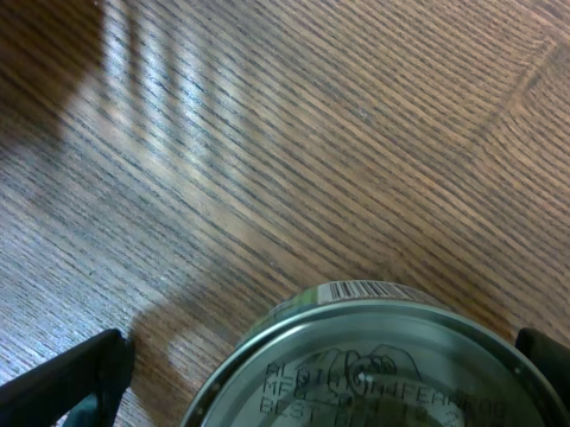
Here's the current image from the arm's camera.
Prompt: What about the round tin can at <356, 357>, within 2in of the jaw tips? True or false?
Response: true

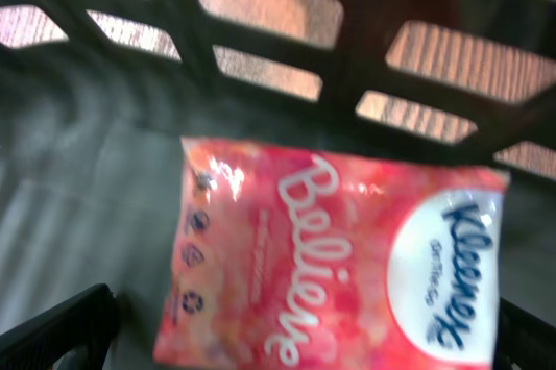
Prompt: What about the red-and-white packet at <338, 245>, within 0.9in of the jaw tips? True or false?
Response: false

